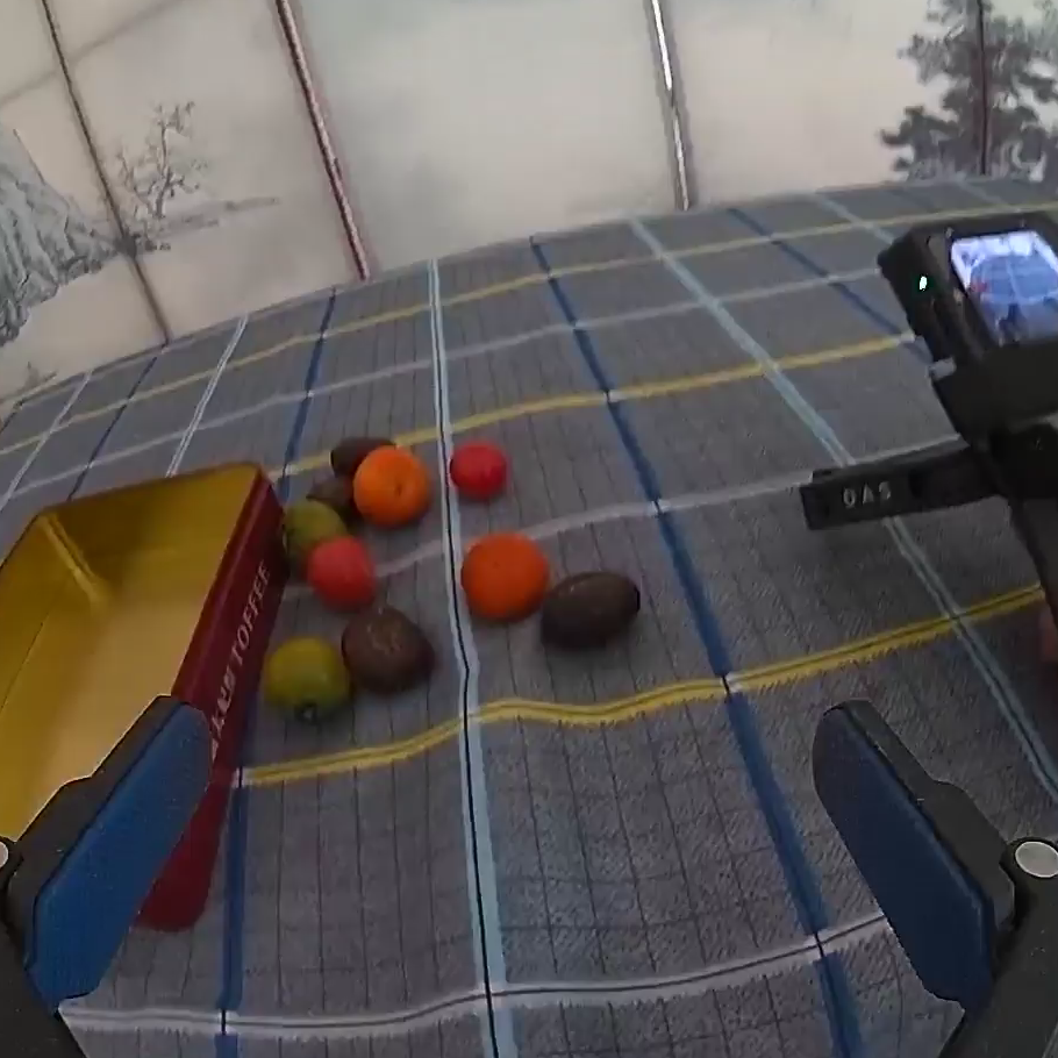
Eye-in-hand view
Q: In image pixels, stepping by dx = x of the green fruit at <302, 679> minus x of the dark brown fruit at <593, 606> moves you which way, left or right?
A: left
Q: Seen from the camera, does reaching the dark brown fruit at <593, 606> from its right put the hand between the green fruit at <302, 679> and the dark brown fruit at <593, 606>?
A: no
